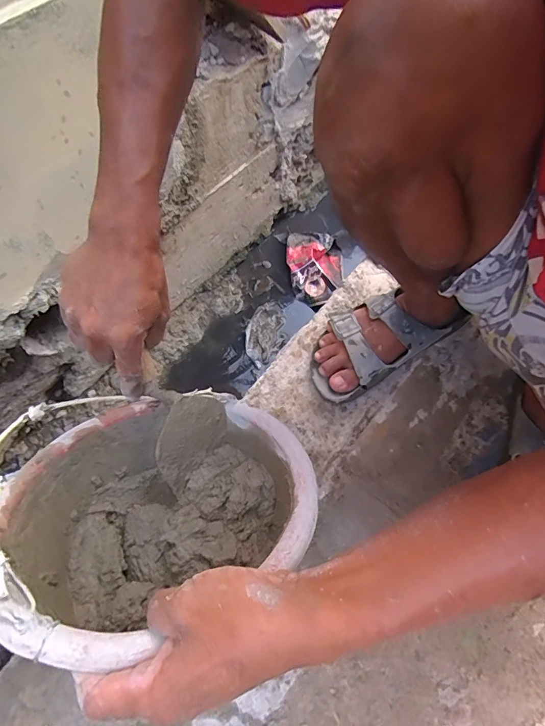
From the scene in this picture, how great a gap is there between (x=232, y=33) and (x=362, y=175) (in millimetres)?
651

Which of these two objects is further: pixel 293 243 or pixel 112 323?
pixel 293 243

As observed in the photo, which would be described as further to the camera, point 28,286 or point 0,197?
point 28,286

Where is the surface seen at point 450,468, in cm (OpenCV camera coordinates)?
(23.0, 13.6, 53.0)

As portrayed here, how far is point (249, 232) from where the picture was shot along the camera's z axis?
3.340 ft

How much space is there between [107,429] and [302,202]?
0.919 m

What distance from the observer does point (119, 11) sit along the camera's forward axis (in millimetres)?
295

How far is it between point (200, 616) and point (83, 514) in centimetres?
24.0

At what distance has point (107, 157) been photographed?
0.314 metres

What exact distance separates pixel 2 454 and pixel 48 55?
27.99 inches

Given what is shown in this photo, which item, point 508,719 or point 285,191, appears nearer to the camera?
point 508,719

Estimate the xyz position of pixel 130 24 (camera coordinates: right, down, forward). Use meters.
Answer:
(-0.102, -0.244, 0.296)

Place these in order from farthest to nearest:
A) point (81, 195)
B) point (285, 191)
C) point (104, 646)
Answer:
point (285, 191) → point (81, 195) → point (104, 646)

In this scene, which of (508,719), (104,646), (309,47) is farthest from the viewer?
(309,47)

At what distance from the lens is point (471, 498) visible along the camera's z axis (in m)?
0.264

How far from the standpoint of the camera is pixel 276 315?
0.994m

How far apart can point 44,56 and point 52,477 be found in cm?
41.4

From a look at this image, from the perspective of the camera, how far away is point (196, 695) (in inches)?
8.01

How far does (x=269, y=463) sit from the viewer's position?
0.408 metres

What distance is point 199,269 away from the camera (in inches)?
37.24

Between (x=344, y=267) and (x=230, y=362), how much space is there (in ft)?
1.300

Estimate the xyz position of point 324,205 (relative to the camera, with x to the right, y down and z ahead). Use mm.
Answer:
(145, -437, 1134)

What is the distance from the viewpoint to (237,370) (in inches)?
36.61
